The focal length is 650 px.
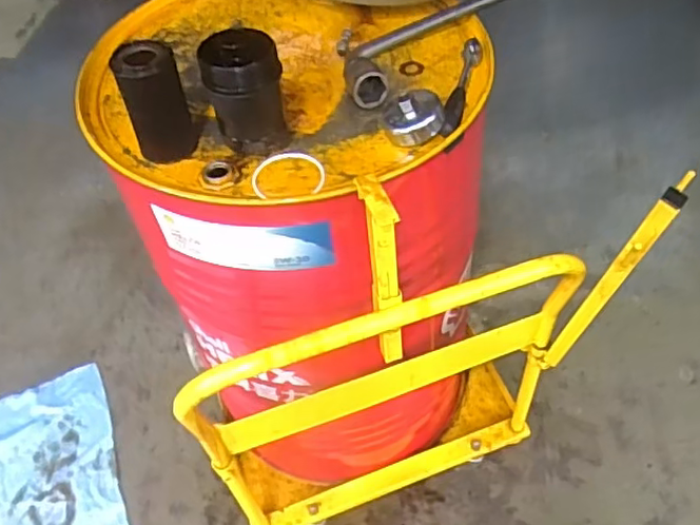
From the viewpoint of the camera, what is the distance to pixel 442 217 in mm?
948

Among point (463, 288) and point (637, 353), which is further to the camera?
point (637, 353)

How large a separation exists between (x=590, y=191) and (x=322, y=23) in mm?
1161

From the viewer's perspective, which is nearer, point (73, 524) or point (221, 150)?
point (221, 150)

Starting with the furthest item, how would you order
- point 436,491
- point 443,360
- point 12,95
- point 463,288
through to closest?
point 12,95
point 436,491
point 443,360
point 463,288

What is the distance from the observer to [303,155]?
2.633 feet

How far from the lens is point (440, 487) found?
142.4cm

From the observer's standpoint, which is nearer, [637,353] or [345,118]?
[345,118]

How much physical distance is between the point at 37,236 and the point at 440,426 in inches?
51.25

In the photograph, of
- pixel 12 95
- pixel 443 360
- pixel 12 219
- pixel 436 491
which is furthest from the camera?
pixel 12 95

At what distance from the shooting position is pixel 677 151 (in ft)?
6.229

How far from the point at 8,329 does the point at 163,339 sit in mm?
401

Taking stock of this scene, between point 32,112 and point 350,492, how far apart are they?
5.542 feet

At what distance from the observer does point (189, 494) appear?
1.460 meters

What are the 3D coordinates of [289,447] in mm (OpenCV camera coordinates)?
(-127, 390, 1377)

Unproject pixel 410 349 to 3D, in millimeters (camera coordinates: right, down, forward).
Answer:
(109, 156, 1163)

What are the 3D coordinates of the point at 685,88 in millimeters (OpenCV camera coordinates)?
(1044, -543, 1962)

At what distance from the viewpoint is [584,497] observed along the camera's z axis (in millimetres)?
1376

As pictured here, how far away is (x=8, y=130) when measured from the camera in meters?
2.216

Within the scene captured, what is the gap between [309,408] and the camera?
3.357ft

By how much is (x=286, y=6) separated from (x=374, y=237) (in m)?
0.497

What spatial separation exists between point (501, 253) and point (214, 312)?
1273 millimetres

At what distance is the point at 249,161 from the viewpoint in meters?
0.802
